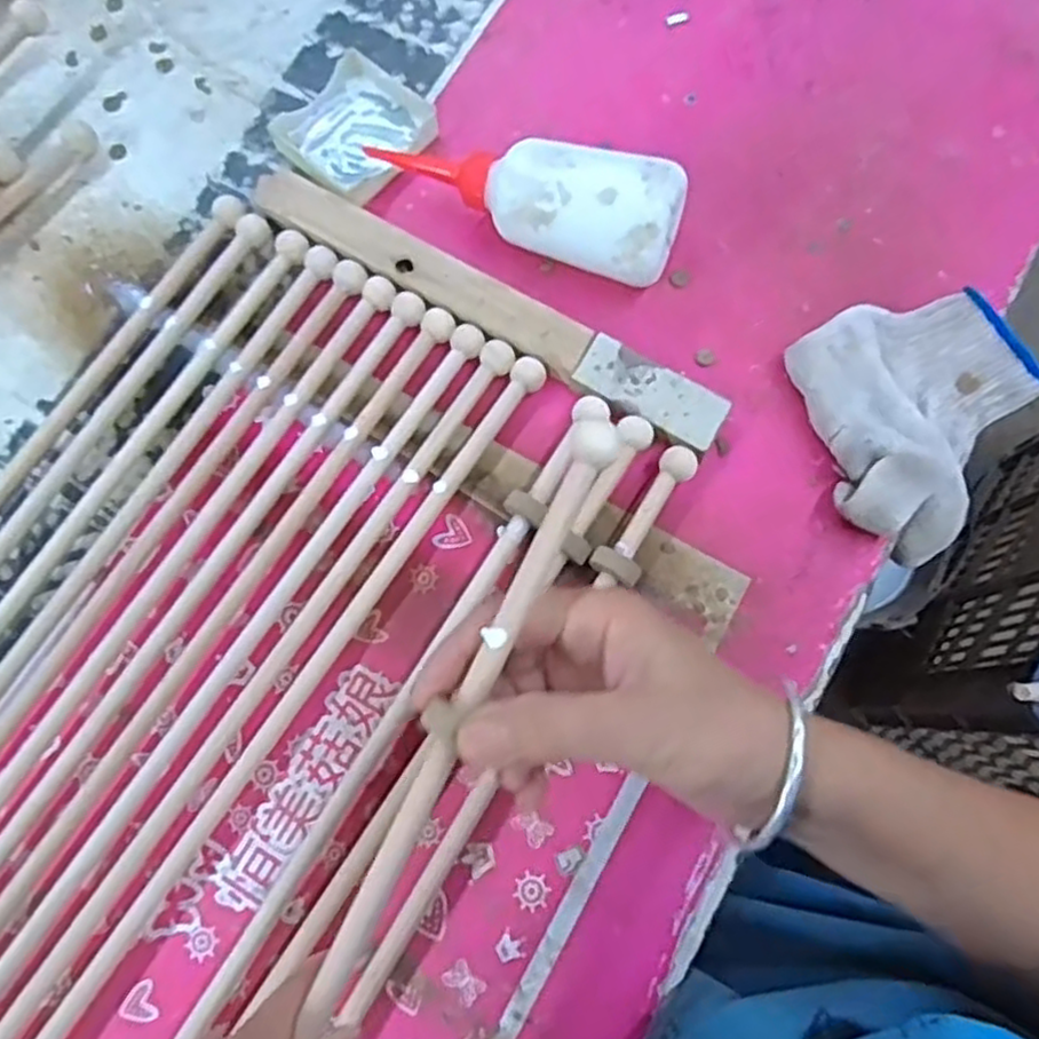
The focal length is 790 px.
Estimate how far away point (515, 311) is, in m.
0.43
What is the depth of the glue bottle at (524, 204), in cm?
43.2
